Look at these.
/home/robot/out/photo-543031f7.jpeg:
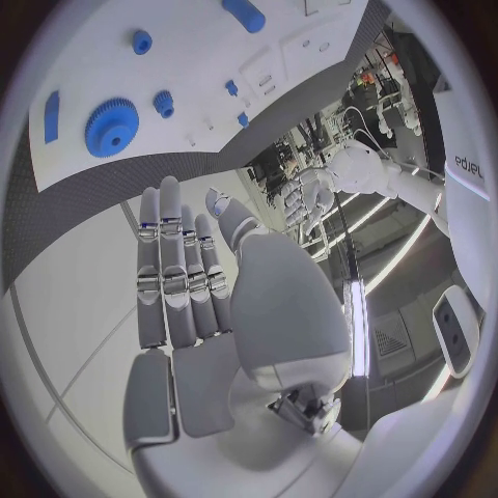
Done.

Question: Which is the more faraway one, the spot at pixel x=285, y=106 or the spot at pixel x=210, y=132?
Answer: the spot at pixel x=285, y=106

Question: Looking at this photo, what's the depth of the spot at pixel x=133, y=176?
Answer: 20.6 centimetres

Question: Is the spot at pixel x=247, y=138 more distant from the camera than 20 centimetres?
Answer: yes

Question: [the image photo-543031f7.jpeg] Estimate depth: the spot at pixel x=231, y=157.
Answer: 50.3 centimetres

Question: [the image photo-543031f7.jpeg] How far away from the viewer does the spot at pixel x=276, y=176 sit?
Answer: 178.2 centimetres

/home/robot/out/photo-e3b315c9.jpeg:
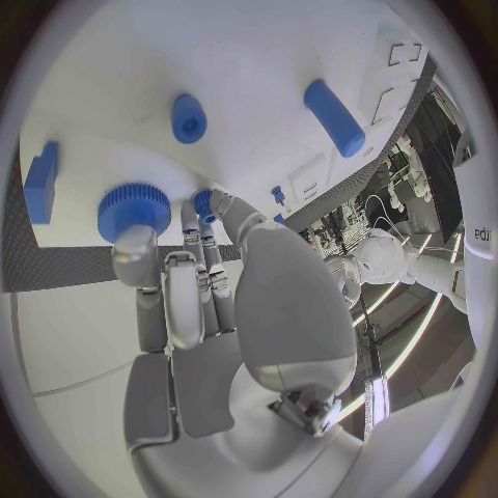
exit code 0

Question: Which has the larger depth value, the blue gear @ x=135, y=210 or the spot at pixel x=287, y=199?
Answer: the spot at pixel x=287, y=199

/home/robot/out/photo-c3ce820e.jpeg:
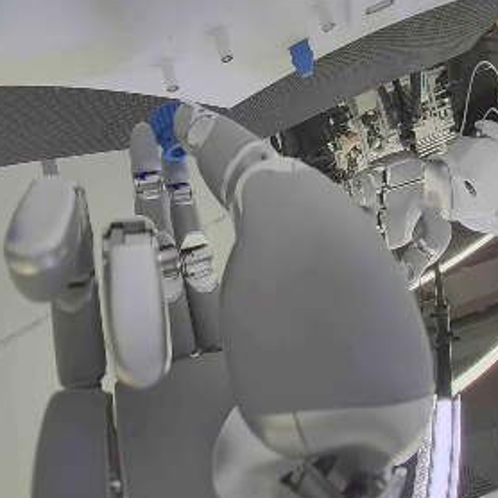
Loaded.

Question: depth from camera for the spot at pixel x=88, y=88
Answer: 13.2 centimetres

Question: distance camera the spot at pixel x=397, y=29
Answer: 21.1 centimetres

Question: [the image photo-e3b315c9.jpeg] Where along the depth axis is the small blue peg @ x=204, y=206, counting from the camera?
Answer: 11.8 centimetres

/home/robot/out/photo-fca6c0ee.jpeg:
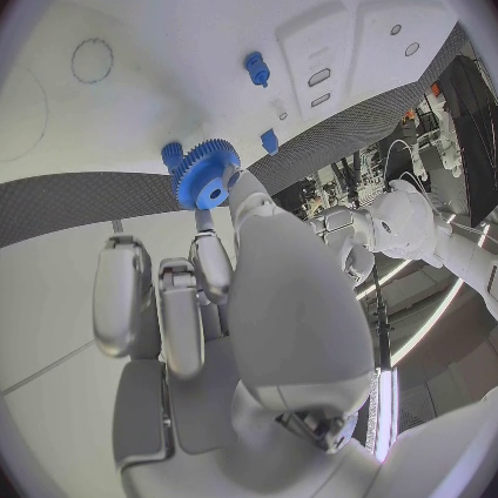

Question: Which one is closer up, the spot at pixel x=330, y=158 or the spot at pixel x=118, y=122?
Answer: the spot at pixel x=118, y=122

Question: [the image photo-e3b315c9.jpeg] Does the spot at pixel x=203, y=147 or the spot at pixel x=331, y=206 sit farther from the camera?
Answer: the spot at pixel x=331, y=206

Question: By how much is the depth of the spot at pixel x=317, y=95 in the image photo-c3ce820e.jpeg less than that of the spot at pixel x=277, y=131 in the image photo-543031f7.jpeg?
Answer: 9.0 centimetres

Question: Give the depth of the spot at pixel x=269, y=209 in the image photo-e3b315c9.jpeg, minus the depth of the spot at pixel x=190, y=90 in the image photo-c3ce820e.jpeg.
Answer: 3.0 centimetres

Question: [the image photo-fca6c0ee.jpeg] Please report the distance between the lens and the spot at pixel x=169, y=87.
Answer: 7.9 centimetres

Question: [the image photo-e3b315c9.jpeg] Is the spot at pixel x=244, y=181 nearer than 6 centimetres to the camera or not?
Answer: no

